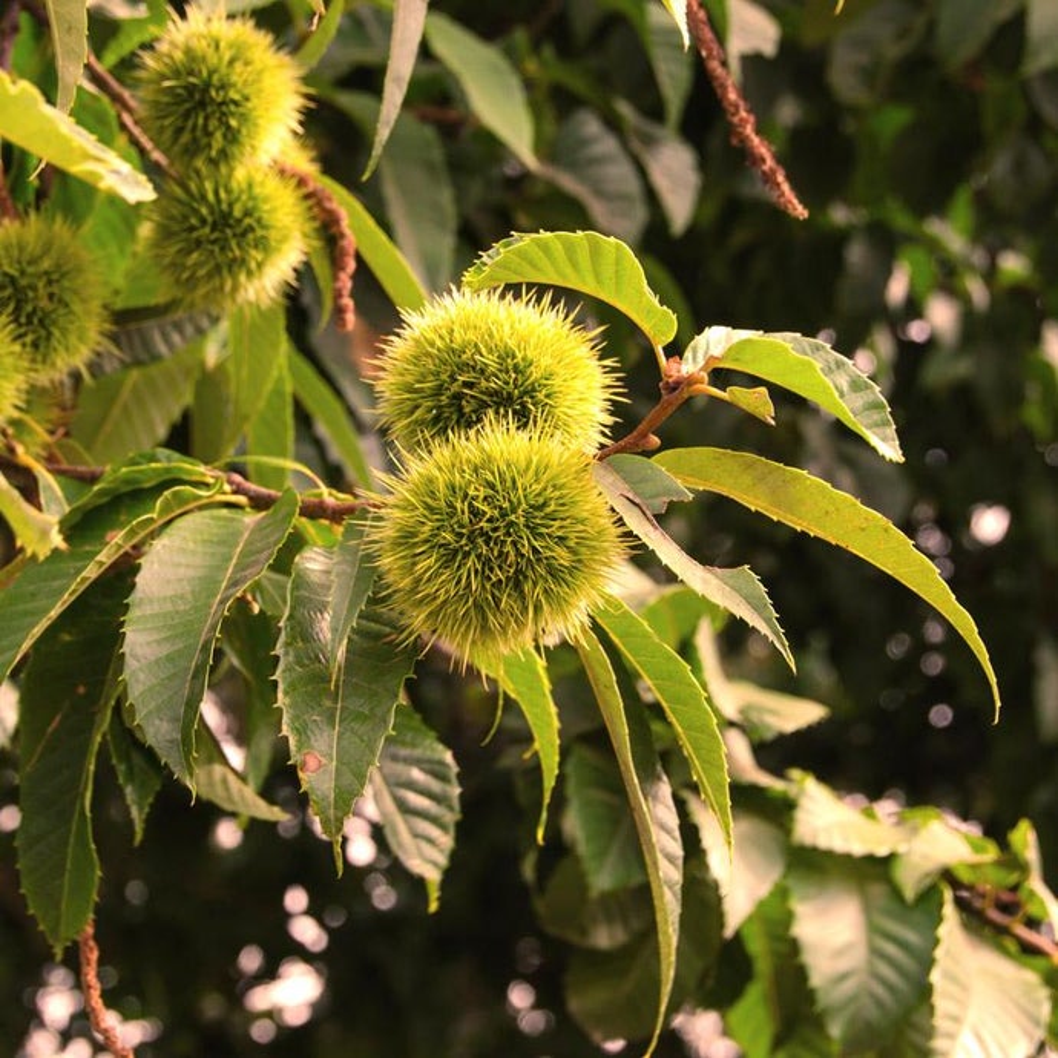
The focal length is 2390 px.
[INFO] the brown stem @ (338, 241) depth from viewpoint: 773 mm.
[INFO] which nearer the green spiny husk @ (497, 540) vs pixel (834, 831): The green spiny husk @ (497, 540).
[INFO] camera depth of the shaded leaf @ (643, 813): 622 mm.
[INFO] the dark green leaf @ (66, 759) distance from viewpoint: 678 mm.
